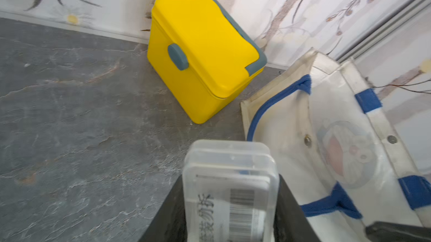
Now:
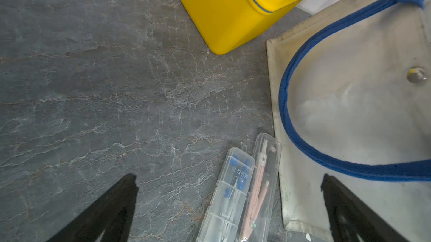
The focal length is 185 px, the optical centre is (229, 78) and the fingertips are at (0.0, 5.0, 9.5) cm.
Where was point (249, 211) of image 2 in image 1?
out of view
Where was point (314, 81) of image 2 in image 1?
[267, 140]
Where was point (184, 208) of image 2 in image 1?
out of view
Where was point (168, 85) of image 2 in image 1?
[160, 157]
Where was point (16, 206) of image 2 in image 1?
out of view
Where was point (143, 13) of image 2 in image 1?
[140, 104]
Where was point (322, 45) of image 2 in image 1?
[269, 112]
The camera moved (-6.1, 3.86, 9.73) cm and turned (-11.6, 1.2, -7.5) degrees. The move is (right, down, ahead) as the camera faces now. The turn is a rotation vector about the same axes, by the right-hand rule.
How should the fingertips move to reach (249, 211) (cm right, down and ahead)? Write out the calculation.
Same point in image 1: out of view, so can't triangulate
Estimated depth ≈ 25.0 cm
Right of the camera ≈ 2.7 cm
Down from the camera ≈ 16.9 cm
From the fingertips = (right, down, depth) − fingertips = (2.7, 16.9, 25.0) − (0.0, 5.0, 9.5) = (2.7, 11.9, 15.5) cm
If I closed now, would that point be between the fingertips? no
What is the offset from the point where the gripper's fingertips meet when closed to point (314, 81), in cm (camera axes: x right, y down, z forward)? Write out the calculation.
Same point in image 1: (267, 140)
Lens distortion: small
Corrected for the turn = (267, 140) rotated by (11.6, -1.2, 7.5) degrees = (256, 104)
Shift in x = 256 − 314 = -58 px
Pixels from centre = 256 − 229 = 27 px
Depth = (focal length × move right − pixels from centre × move ahead) ÷ shift = (185 × (-6.1) − 27 × 9.73) ÷ (-58) = (-1128.5 − 262.71) ÷ (-58) = -1391.21 ÷ (-58) = 24.0 cm
Right of the camera = (x − centre x) × depth ÷ focal length = (314 − 229) × 24.0 ÷ 185 = 11.0 cm
Down from the camera = (y − centre y) × depth ÷ focal length = (81 − 78) × 24.0 ÷ 185 = 0.4 cm
From the fingertips = (right, down, depth) − fingertips = (11.0, 0.4, 24.0) − (0.0, 5.0, 9.5) = (11.0, -4.6, 14.5) cm
If I closed now, would that point be between the fingertips? no
